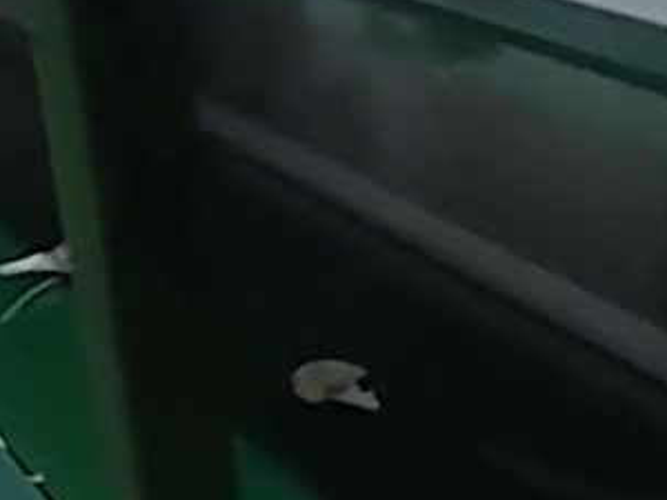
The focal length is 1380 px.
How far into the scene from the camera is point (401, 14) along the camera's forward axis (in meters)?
2.204

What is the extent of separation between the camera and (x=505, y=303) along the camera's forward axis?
3.944 ft

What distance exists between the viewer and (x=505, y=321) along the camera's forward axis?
47.38 inches

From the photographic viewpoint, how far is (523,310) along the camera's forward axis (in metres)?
1.191

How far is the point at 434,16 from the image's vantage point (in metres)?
2.169

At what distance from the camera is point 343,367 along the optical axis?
0.965 meters

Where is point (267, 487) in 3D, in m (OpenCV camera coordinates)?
(-0.037, 0.133, 0.762)

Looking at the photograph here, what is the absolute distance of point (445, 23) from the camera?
2.159 meters

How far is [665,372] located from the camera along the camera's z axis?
110.0 centimetres

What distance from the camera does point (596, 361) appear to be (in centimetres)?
115.4
